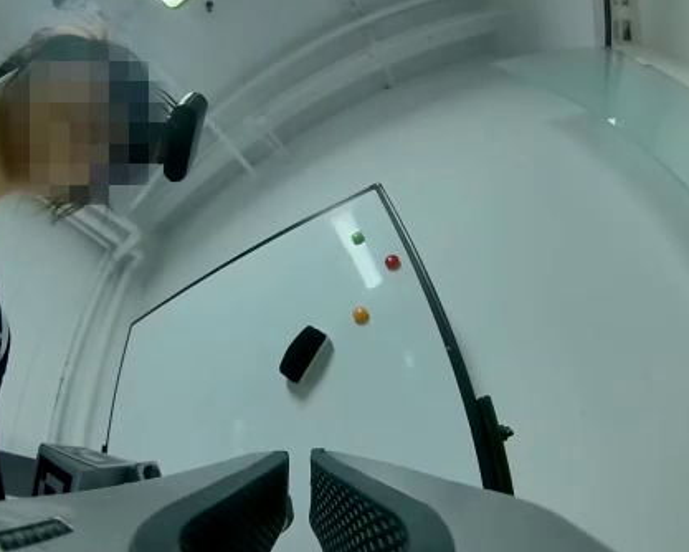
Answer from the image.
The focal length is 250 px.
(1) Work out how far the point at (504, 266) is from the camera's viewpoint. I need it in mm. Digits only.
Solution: 787
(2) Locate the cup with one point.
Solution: Not visible
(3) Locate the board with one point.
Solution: (247, 351)
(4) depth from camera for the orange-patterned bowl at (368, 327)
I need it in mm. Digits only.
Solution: No orange-patterned bowl visible
